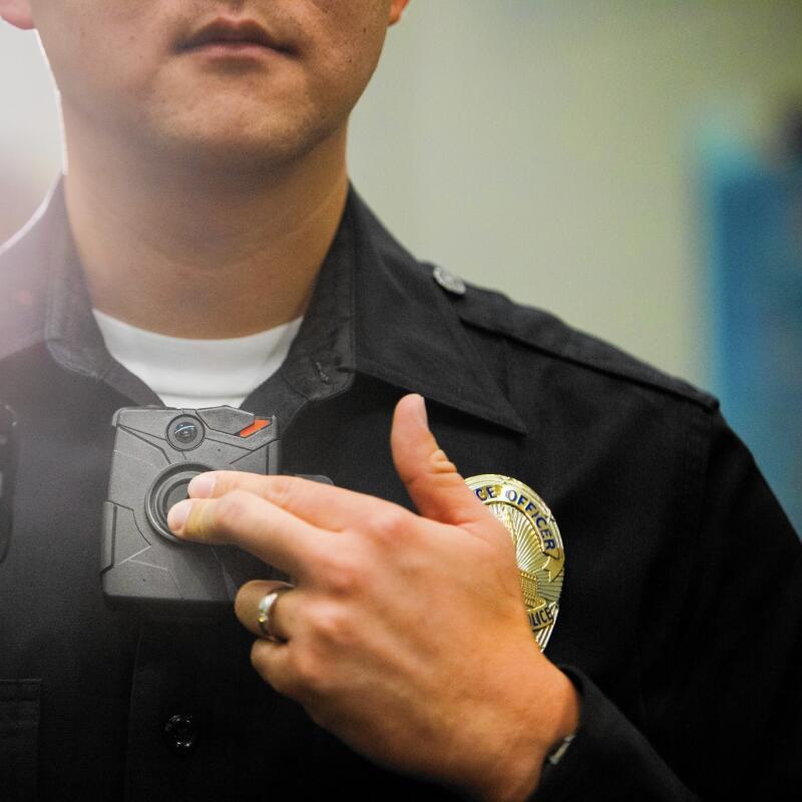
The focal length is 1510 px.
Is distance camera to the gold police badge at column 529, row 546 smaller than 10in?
no
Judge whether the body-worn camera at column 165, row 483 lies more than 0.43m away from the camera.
yes
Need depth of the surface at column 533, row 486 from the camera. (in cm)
I'd estimate 70.0cm.
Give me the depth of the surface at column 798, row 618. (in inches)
About 27.7in.
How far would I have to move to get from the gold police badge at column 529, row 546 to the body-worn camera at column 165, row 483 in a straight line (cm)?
About 17.8cm.
